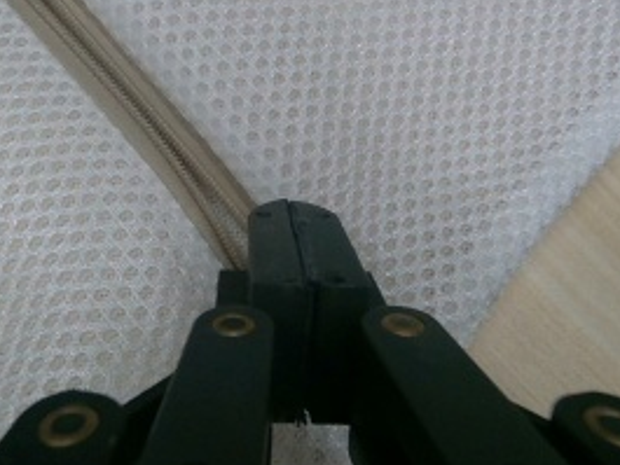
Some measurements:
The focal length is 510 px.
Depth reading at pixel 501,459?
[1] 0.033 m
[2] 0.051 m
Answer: 2
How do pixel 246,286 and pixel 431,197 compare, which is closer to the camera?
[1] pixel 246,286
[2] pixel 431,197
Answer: 1
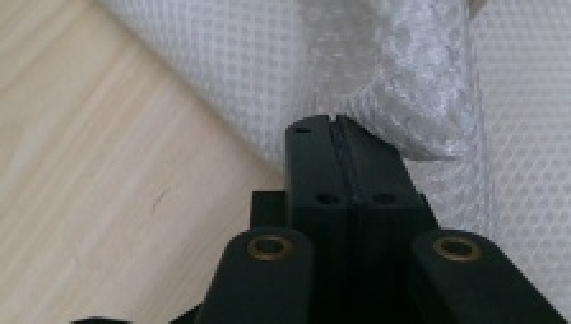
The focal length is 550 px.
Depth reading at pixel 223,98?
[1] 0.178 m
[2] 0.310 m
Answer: 1
